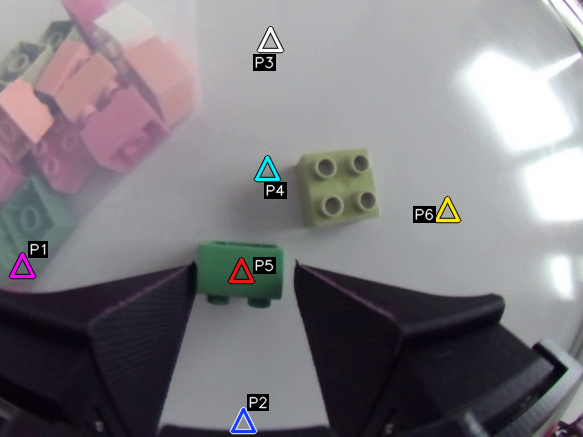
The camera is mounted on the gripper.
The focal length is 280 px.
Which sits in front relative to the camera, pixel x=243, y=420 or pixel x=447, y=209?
pixel x=243, y=420
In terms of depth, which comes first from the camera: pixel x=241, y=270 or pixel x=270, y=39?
pixel x=241, y=270
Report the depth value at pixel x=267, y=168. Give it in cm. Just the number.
13
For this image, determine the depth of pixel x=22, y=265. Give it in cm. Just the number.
9
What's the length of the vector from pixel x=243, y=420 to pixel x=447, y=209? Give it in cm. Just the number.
17
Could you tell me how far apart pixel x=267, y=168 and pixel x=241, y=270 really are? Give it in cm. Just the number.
6
